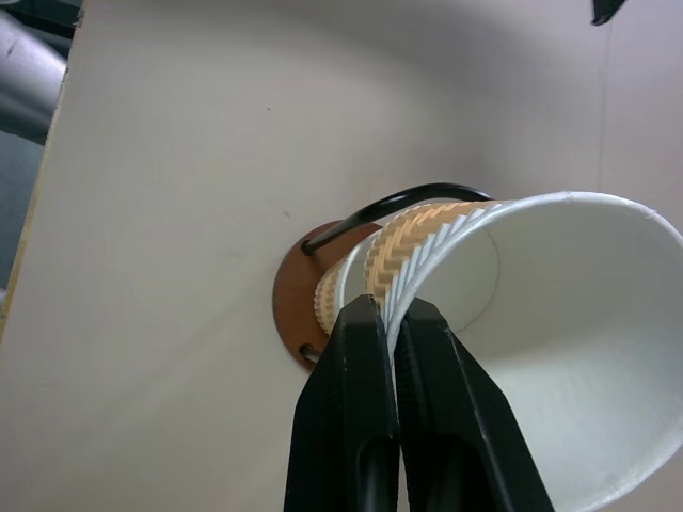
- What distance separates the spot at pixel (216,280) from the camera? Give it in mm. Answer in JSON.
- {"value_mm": 260}
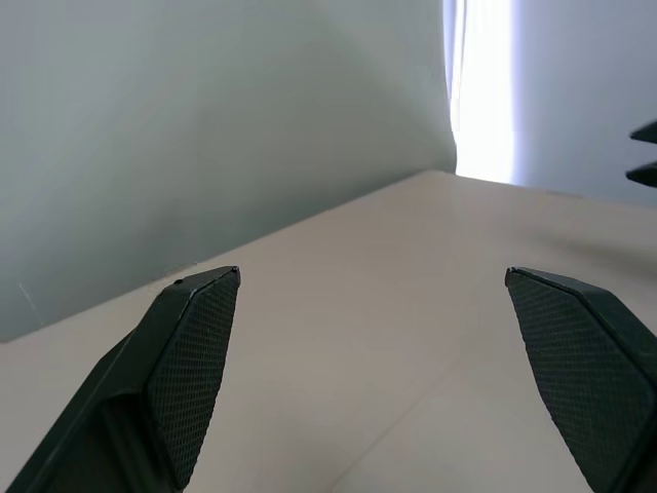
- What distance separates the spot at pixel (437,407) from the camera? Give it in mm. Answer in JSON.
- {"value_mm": 339}
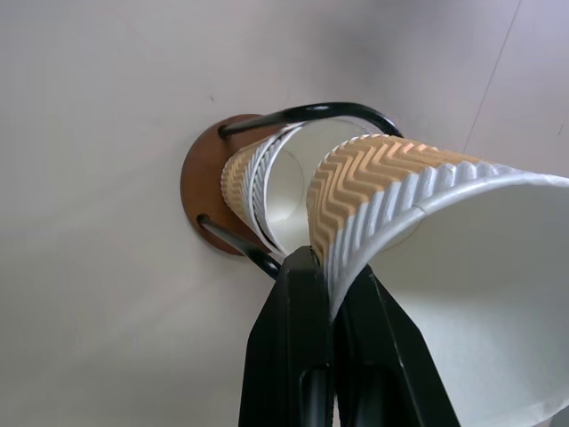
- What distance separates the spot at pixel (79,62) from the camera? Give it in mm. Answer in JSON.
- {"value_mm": 217}
